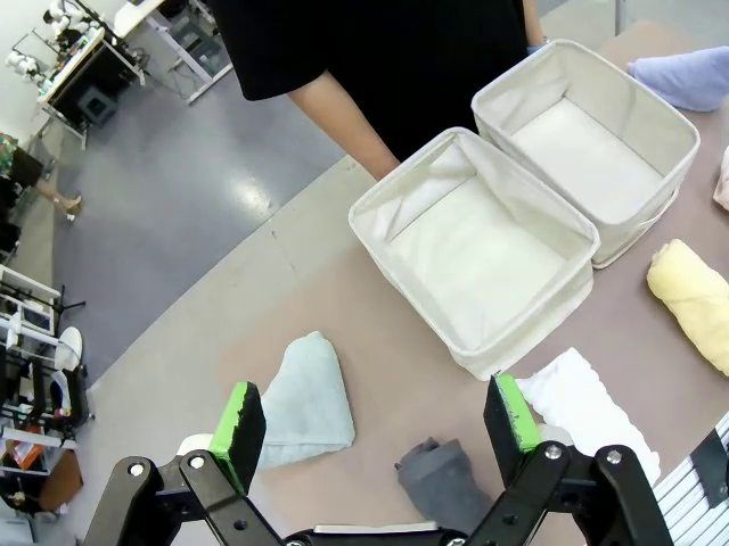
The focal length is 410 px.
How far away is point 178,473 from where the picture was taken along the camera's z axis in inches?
3.71

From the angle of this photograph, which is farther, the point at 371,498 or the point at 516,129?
the point at 516,129

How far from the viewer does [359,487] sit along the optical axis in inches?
21.65

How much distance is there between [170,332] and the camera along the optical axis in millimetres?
2062

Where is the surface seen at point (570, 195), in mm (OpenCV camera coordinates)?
(246, -99, 442)

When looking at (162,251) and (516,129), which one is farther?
(162,251)

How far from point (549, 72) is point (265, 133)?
212.4 centimetres

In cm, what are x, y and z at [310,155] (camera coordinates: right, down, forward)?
(-28.7, -67.1, 217.3)

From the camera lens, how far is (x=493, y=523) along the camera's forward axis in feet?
0.236

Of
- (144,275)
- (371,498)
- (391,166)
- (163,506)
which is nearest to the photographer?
(163,506)

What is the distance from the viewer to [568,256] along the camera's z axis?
0.521 meters

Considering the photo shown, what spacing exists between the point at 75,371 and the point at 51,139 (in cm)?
468.0

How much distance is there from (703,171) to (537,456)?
0.685 m

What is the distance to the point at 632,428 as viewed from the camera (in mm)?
386

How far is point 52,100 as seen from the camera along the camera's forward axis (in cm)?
318.3

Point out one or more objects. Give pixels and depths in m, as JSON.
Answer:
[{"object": "white rolled terry towel", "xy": [581, 411], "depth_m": 0.408}, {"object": "mint green cone-folded terry towel", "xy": [309, 398], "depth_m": 0.535}, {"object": "dark grey rolled terry towel", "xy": [439, 479], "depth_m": 0.452}, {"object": "yellow rolled terry towel", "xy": [689, 296], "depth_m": 0.397}]

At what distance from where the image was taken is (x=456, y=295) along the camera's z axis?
59.1 centimetres

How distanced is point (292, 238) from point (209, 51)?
7.501 ft
